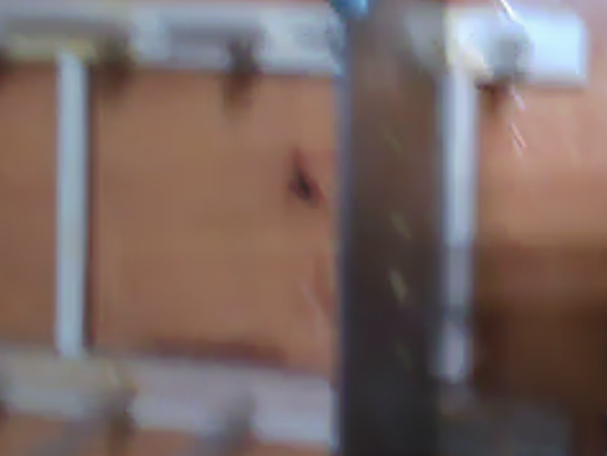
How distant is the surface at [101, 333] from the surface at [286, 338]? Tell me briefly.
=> It's about 3 inches.
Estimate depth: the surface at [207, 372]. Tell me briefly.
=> It's roughly 16 inches from the lens.
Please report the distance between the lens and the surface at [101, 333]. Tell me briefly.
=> Estimated at 17 inches.
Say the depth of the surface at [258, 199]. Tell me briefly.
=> Depth: 16 inches.
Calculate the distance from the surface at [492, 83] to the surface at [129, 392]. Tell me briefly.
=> 6 inches or so.
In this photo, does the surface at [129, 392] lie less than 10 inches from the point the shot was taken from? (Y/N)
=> N.
